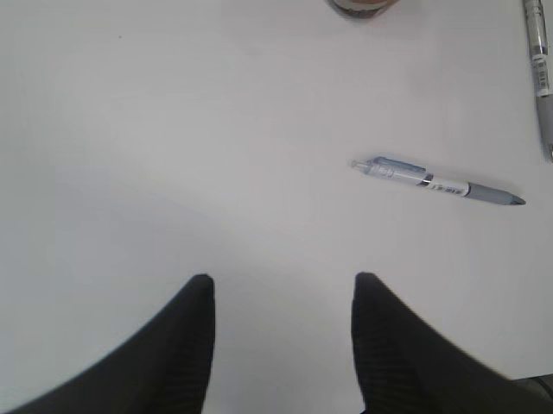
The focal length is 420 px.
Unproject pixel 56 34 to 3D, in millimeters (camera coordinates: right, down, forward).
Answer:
(-135, -98, 264)

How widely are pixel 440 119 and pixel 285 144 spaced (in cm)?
12.2

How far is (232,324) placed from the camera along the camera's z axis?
0.289 metres

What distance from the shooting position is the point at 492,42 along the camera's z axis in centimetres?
33.1

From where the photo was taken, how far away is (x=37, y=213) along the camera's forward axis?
0.862 feet

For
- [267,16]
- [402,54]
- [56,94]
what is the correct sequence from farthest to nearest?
[402,54] → [267,16] → [56,94]

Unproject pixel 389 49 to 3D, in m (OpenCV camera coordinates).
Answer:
(0.082, -0.105, 0.312)

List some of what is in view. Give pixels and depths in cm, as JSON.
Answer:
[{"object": "blue pen", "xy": [436, 181], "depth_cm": 31.3}]

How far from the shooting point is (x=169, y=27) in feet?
0.914

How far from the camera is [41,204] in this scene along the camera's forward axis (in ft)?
0.863

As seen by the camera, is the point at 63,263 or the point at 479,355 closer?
the point at 63,263

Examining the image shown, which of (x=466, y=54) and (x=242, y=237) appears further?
(x=466, y=54)

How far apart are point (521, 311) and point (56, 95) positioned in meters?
0.371

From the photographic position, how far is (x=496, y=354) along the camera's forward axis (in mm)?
333

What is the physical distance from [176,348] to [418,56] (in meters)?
0.297

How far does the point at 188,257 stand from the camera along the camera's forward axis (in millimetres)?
283

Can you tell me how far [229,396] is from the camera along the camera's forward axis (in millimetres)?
289

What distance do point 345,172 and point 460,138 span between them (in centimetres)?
9.6
